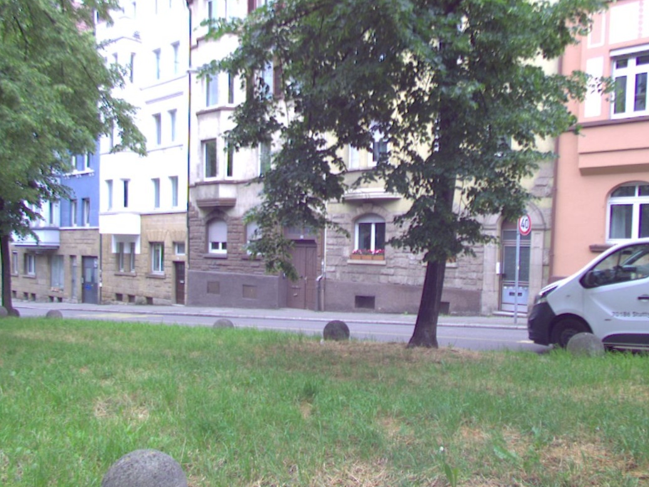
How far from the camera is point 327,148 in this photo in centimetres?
835

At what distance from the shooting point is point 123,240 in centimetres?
3428

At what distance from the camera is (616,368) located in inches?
276

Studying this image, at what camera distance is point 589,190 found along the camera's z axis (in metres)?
17.4

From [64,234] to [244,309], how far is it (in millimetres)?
17726

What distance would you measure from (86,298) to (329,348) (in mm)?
31289

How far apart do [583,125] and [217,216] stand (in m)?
21.8

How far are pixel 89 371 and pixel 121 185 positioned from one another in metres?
26.7

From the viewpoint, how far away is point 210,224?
29350 millimetres

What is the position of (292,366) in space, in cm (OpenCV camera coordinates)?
(-40, 150, 771)

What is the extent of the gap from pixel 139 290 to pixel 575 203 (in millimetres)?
23192

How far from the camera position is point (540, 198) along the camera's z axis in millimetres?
7078

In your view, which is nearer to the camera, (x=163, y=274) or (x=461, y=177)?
(x=461, y=177)

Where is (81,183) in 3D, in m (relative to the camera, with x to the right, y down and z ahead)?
(-14.59, -3.43, 37.68)

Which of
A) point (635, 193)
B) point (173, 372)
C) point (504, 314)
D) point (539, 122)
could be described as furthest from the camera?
point (635, 193)

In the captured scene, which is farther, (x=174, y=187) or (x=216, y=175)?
(x=174, y=187)

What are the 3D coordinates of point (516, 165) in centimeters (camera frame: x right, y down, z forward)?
(226, -88, 739)

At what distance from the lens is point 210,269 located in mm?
29057

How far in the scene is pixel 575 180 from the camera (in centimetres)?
1764

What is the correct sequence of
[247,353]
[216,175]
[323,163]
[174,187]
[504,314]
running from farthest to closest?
1. [174,187]
2. [216,175]
3. [504,314]
4. [247,353]
5. [323,163]

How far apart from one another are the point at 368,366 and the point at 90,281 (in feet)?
109

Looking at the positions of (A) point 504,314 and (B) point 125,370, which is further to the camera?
(A) point 504,314

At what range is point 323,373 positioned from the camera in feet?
24.3
